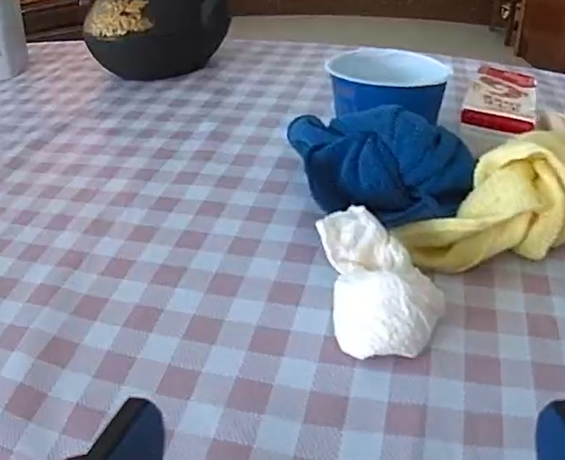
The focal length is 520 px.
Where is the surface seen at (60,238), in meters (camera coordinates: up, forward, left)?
(-0.003, 0.276, 0.126)

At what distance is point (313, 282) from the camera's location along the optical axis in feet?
0.782

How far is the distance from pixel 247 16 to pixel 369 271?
261.2 centimetres

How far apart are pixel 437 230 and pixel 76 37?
79.53 inches

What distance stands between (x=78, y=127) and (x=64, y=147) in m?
0.038

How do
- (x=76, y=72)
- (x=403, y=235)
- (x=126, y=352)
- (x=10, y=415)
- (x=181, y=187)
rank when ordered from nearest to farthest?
(x=10, y=415)
(x=126, y=352)
(x=403, y=235)
(x=181, y=187)
(x=76, y=72)

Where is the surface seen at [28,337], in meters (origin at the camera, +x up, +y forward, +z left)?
(-0.046, 0.214, 0.117)

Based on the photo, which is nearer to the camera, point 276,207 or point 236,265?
point 236,265

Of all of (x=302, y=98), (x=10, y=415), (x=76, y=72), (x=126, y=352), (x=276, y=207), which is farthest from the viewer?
(x=76, y=72)

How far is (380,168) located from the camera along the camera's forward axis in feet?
0.860

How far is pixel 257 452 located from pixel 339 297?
2.76 inches

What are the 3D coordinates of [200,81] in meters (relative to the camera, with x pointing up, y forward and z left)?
(0.138, 0.466, 0.078)

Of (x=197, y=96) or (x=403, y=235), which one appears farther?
(x=197, y=96)

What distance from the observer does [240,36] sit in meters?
2.222

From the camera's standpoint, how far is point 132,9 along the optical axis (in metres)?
0.422

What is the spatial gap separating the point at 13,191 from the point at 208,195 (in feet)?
0.467

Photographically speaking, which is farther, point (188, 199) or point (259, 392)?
point (188, 199)

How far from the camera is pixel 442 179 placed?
26.1cm

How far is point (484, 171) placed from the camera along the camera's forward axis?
24.0cm

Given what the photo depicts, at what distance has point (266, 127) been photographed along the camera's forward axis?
1.240 ft

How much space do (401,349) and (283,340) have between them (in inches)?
1.94

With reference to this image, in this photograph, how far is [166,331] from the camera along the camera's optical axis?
8.54 inches

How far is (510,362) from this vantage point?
19.2cm
